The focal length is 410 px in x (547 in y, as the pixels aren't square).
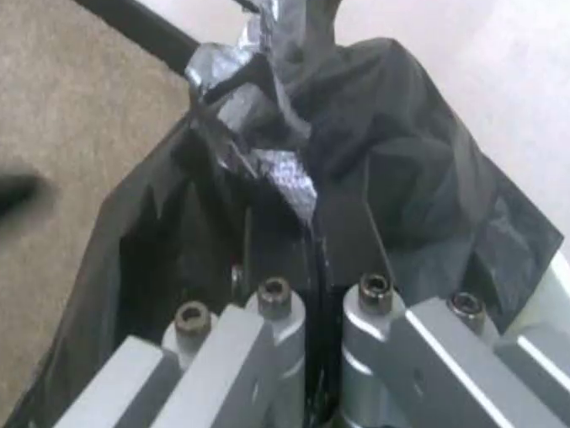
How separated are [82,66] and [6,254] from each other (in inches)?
9.22

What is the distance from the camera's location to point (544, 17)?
1.268ft

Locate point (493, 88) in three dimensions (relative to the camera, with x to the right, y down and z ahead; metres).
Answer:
(0.225, -0.101, 0.442)

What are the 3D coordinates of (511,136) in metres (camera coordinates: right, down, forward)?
(0.254, -0.065, 0.465)

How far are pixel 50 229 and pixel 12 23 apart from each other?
28.1cm

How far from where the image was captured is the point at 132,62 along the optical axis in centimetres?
59.0

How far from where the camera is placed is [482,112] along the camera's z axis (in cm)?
46.3

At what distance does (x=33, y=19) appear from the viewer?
1.887 ft

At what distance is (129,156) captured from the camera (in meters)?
0.523

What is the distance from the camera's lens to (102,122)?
53.4 cm

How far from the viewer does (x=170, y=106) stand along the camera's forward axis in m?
0.578

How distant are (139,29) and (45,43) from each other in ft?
0.438

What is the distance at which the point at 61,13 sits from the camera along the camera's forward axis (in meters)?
0.594

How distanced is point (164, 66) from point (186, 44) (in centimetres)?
5.4

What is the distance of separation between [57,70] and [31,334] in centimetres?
29.1

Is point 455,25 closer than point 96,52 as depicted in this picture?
Yes

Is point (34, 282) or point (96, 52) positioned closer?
point (34, 282)

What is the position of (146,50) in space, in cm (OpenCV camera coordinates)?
(-21.3, -18.8, 60.6)

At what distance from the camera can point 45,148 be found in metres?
0.493

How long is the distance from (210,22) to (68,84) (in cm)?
20.7
